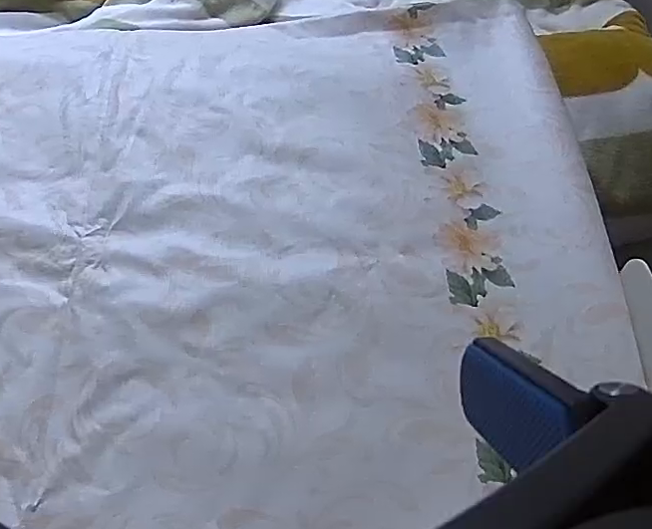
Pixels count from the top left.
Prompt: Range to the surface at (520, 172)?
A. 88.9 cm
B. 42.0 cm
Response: B.

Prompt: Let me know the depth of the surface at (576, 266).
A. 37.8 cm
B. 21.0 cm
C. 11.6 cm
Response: A.

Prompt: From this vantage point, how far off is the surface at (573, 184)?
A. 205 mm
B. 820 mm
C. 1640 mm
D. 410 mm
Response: D.

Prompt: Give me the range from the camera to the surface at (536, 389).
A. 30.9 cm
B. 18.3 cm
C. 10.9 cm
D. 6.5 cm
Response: C.

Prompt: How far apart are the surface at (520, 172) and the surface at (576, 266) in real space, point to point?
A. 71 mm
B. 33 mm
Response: A.

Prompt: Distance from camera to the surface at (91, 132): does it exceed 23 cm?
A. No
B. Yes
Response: B.

